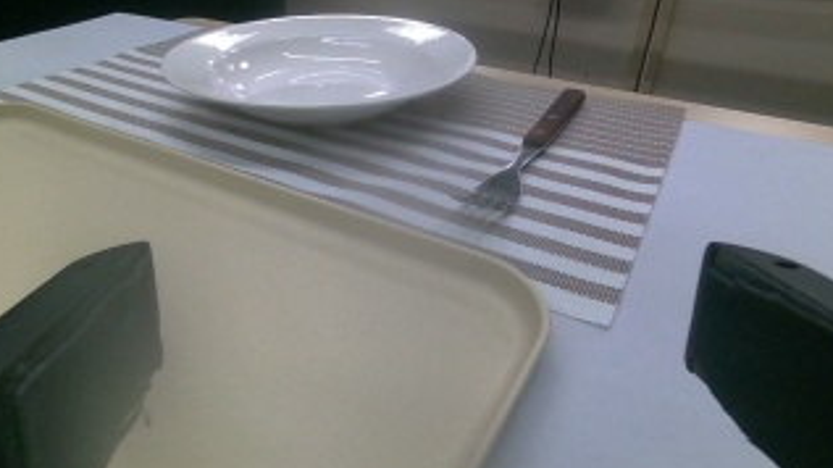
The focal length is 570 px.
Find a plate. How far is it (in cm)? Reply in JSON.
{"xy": [303, 69], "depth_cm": 44.2}
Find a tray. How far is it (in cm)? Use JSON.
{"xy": [356, 335], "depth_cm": 20.2}
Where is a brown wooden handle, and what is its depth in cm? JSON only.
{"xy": [561, 111], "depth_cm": 36.7}
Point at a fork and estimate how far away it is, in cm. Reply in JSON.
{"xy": [495, 193], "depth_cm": 29.3}
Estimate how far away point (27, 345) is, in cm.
6.0
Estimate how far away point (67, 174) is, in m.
0.307
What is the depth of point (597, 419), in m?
0.174
